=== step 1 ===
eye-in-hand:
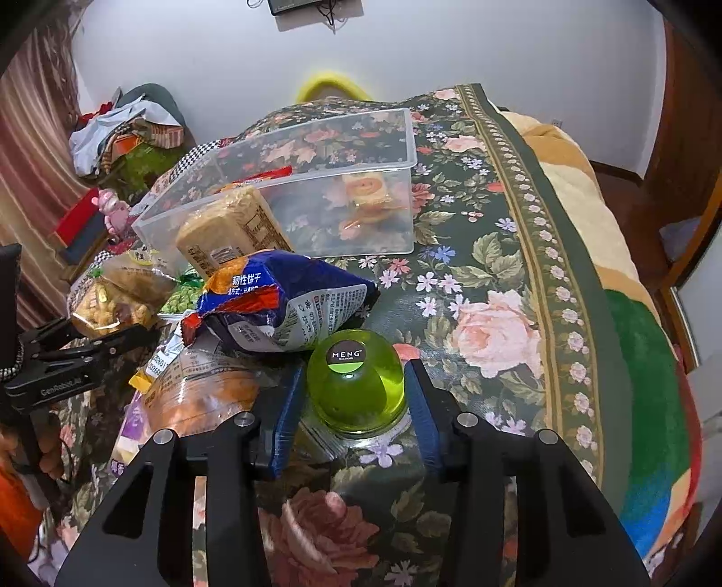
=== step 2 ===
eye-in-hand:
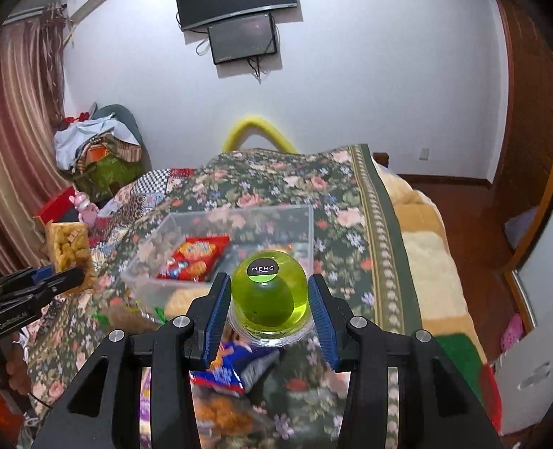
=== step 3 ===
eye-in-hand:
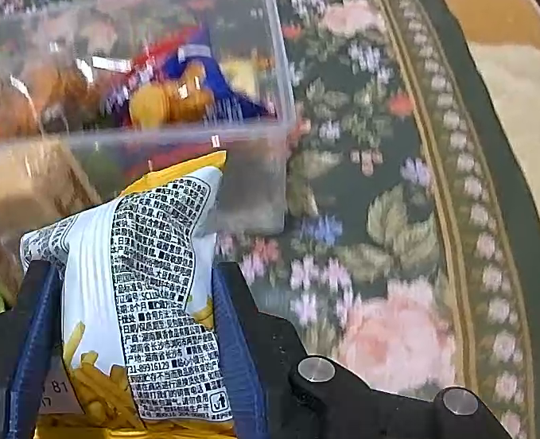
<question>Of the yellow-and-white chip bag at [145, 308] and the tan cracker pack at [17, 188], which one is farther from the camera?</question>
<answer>the tan cracker pack</answer>
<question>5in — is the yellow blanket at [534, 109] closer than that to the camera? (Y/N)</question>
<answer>N</answer>
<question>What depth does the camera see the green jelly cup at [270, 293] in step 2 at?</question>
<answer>4.0in</answer>
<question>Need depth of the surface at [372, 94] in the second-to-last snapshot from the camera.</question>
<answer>45.5in</answer>
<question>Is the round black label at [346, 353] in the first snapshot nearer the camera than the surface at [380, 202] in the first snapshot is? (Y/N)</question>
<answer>Y</answer>
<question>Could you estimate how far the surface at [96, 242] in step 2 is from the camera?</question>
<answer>28.9in</answer>
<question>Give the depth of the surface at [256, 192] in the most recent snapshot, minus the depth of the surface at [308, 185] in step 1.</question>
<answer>2.7in</answer>
